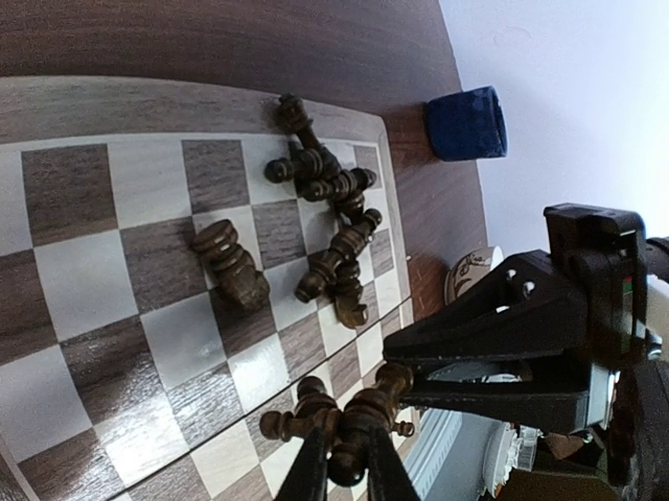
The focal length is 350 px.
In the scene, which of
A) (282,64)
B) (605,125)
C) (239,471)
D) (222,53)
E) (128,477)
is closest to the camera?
(128,477)

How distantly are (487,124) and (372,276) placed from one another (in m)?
0.24

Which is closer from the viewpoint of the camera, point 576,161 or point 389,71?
point 389,71

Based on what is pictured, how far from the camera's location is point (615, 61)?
43.5 centimetres

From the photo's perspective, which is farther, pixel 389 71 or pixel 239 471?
pixel 389 71

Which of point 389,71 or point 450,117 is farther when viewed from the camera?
point 450,117

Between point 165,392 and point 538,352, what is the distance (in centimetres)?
13.4

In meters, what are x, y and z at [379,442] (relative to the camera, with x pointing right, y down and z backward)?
(0.009, 0.046, -0.082)

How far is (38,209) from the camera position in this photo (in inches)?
3.05

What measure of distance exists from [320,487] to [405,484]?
0.060 feet

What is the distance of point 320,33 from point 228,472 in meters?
0.29

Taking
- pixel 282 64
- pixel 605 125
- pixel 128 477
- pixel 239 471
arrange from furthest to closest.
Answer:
pixel 605 125
pixel 282 64
pixel 239 471
pixel 128 477

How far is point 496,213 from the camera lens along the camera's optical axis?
0.66 metres

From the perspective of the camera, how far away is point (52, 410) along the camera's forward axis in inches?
3.00

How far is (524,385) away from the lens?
12.2cm

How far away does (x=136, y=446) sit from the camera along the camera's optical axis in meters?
0.10

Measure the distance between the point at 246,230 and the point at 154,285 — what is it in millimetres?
49

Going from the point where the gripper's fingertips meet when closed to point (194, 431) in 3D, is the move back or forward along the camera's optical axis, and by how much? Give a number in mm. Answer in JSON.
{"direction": "forward", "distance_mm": 26}

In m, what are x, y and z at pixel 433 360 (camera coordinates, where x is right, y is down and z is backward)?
(0.033, 0.037, -0.126)

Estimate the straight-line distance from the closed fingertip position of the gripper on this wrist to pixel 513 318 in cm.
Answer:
6.7

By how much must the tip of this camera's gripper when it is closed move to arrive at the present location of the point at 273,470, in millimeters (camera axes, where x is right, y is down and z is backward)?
(-36, 51, -59)

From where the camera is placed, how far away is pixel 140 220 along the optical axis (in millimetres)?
108

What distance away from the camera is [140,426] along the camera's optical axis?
0.331 feet

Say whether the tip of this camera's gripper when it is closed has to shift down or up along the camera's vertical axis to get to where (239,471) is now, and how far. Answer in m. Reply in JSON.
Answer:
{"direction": "down", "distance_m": 0.042}

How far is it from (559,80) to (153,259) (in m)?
0.69

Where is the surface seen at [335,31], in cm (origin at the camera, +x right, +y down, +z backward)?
(-0.8, -18.7, -24.6)

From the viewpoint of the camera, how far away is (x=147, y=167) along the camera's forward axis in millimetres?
109
